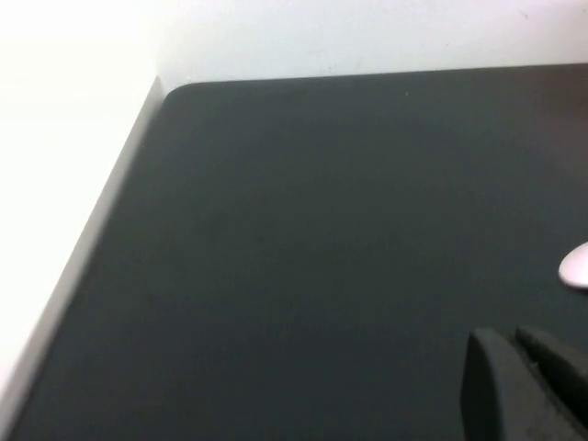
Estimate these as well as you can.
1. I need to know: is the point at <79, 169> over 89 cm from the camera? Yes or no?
No.
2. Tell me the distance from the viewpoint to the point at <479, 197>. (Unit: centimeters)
About 40.2 cm.
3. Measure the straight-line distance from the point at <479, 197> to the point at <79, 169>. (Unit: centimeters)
About 31.7 cm.
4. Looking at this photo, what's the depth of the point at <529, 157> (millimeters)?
About 433 mm.
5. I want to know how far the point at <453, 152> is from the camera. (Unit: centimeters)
About 44.6 cm.
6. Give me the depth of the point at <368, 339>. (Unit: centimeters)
About 31.5 cm.
